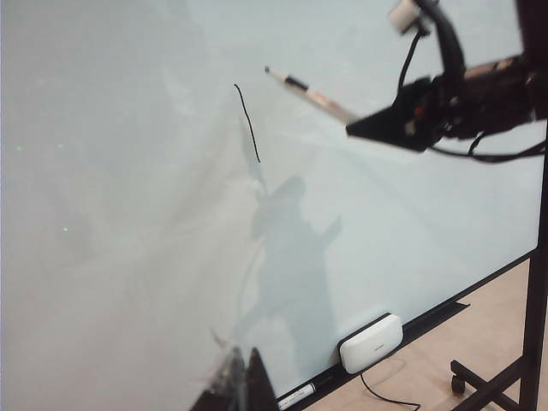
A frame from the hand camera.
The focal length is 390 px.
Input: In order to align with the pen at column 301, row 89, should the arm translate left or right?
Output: Right
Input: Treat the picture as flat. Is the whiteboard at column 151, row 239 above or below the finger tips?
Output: Above
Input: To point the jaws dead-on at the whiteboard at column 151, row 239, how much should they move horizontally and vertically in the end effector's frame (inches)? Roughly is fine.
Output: Left 6in / down 7in
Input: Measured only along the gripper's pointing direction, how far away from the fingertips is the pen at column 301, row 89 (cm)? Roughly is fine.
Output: 35cm
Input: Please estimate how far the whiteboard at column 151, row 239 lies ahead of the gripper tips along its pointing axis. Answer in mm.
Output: 334mm
